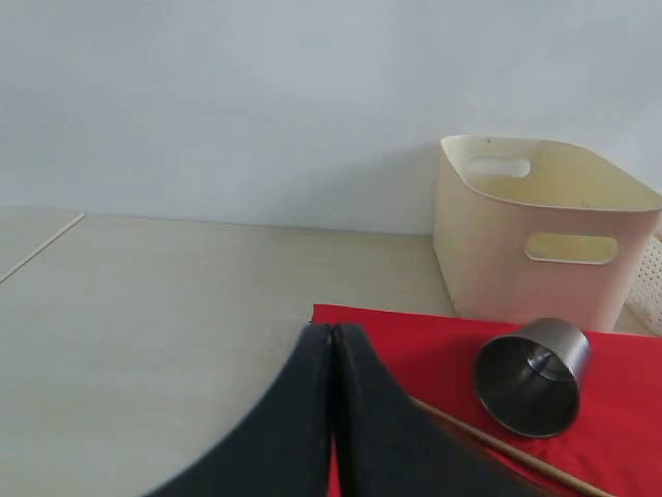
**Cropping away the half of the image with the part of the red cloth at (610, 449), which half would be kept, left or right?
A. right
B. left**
B

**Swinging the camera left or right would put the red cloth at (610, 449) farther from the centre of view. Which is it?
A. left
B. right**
A

